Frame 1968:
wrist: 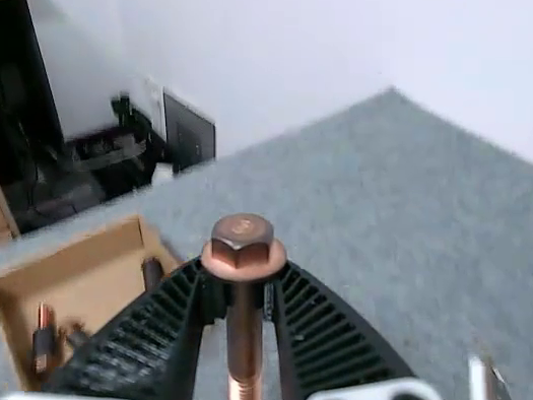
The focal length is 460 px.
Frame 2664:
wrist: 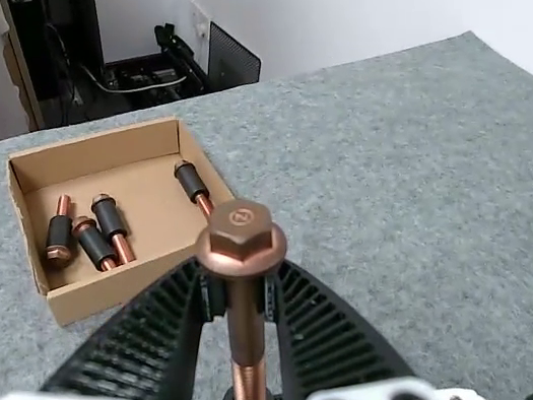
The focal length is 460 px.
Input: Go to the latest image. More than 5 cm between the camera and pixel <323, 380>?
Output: Yes.
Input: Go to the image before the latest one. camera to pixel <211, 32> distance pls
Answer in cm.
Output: Depth: 120 cm.
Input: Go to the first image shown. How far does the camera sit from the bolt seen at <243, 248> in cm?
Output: 12 cm or so.
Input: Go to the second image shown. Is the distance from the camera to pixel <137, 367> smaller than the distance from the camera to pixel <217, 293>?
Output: Yes.
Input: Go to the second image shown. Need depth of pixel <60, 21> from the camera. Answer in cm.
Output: The depth is 155 cm.
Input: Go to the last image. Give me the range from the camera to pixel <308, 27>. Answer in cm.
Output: It's 104 cm away.
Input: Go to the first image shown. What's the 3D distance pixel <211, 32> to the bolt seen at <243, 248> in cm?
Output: Somewhere around 118 cm.
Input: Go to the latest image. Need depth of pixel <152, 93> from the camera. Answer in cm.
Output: 165 cm.
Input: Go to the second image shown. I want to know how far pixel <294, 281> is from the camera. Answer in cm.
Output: Pixel <294, 281> sits about 12 cm away.
